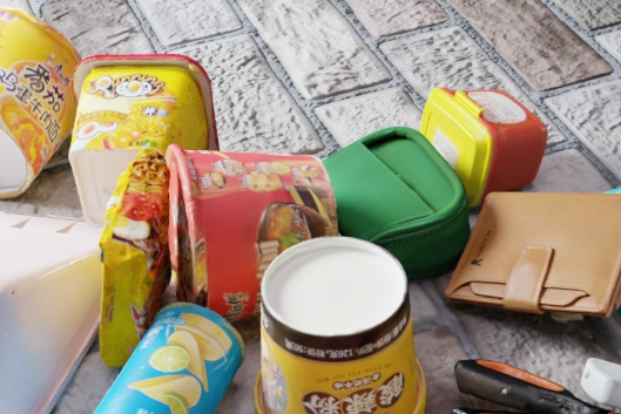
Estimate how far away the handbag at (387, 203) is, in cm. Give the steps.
Endpoints: (409, 128), (410, 279)
Real span: about 12.0 cm
Apparent span = sqrt((410 - 409)^2 + (279 - 128)^2) = 151 px
Focal length: about 1080 px
Distance from the camera = focal length * real span / apparent span = 1080 * 12.0 / 151 = 85.8 cm
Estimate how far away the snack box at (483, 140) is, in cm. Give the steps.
Endpoints: (419, 131), (547, 131)
Real span: about 10.7 cm
Apparent span = 547 - 419 = 128 px
Distance from the camera = focal length * real span / apparent span = 1080 * 10.7 / 128 = 90.3 cm
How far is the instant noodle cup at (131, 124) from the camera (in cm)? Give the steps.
Endpoints: (100, 54), (100, 224)
Real span: about 13.8 cm
Apparent span = 224 - 54 = 170 px
Distance from the camera = focal length * real span / apparent span = 1080 * 13.8 / 170 = 87.7 cm
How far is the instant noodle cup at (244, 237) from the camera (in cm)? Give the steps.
Endpoints: (236, 151), (236, 322)
Real span: about 12.5 cm
Apparent span = 322 - 151 = 171 px
Distance from the camera = focal length * real span / apparent span = 1080 * 12.5 / 171 = 78.9 cm
